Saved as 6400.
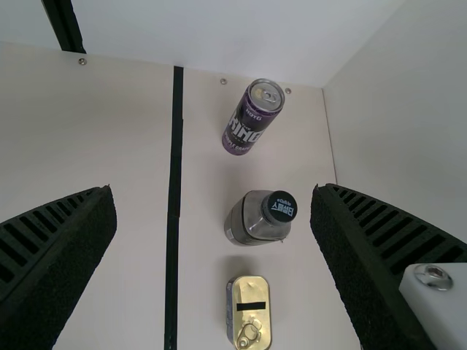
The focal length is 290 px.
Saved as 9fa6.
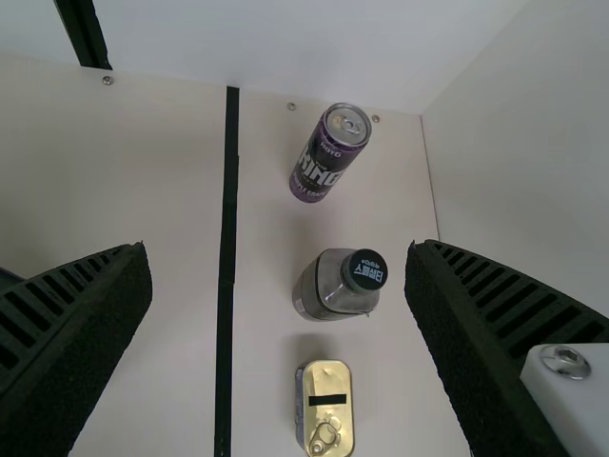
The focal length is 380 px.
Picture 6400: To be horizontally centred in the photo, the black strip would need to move right.
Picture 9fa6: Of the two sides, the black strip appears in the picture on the left.
